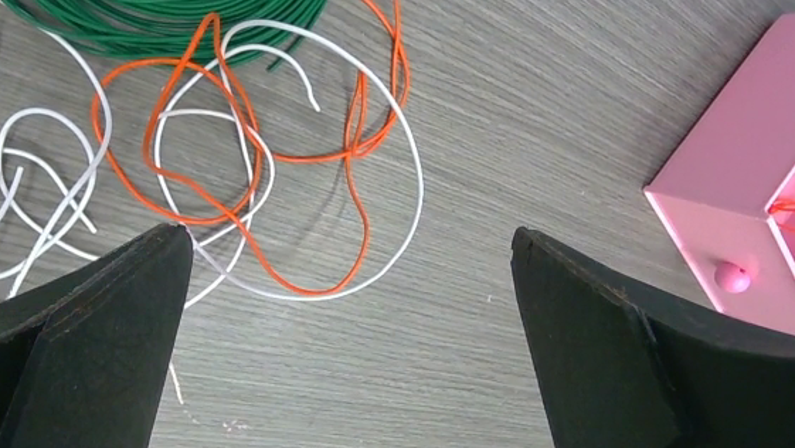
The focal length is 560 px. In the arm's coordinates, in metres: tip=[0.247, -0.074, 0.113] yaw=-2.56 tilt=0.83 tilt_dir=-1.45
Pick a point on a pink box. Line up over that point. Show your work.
Pink box: at (744, 159)
Going straight down, the gripper lands at: (250, 181)
Offset right in the image ≈ 0.274 m
Offset up in the image ≈ 0.000 m
Image right, in the arm's axes = (cos(yaw), sin(yaw)) = (cos(-2.56), sin(-2.56)) = (-0.836, -0.549)
Image up, in the arm's axes = (-sin(yaw), cos(yaw)) = (0.549, -0.836)
Move = offset right × image right + offset up × image up = 0.274 × (-0.836, -0.549) + 0.000 × (0.549, -0.836) = (-0.229, -0.150) m
Goal = tip + move = (0.247, -0.074) + (-0.229, -0.150) = (0.018, -0.224) m
Length of the move = √((-0.229)² + (-0.150)²) = 0.274 m
Lined up before the move (within 0.02 m)? 0.274 ≥ 0.02, so no
